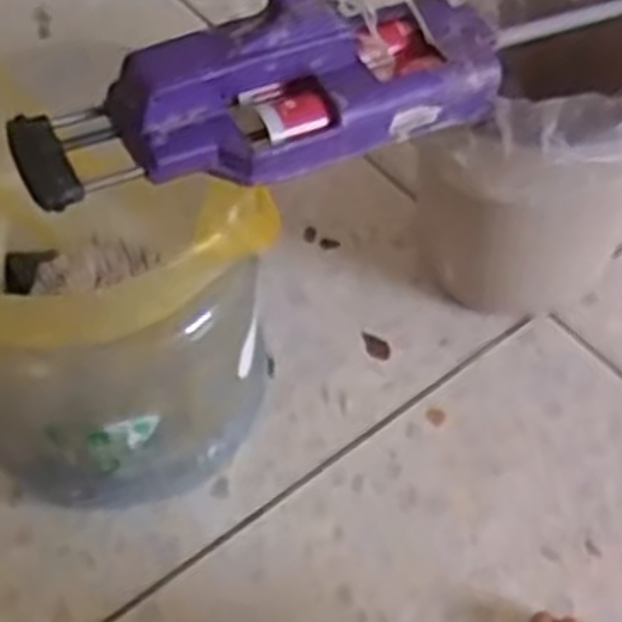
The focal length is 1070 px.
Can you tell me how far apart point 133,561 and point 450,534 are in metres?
0.252

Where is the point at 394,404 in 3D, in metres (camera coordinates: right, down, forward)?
(0.074, 0.082, 0.947)

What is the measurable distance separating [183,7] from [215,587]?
747 mm

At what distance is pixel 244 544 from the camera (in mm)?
859

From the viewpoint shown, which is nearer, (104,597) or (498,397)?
(104,597)

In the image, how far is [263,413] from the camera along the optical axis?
941mm

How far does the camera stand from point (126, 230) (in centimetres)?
90.8

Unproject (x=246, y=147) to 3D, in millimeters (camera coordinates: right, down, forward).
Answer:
(-41, -104, 678)

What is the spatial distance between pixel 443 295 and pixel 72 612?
434mm

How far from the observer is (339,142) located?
706 millimetres

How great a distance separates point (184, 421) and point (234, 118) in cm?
24.3

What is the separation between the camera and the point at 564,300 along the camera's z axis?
3.259 ft

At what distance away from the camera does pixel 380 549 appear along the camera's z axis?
0.858m

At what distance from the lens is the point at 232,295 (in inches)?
31.06

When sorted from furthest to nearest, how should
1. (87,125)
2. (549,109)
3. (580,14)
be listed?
(580,14) > (549,109) > (87,125)

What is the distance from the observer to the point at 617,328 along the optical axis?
97.9cm

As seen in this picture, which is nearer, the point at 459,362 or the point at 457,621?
the point at 457,621

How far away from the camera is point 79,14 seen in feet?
4.259

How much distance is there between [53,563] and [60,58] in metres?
0.645

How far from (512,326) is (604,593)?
26.3 centimetres

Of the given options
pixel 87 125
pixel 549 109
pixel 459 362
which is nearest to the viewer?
pixel 87 125

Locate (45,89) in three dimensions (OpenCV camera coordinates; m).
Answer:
(-0.310, -0.258, 1.237)

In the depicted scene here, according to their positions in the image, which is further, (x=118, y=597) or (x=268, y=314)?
(x=268, y=314)
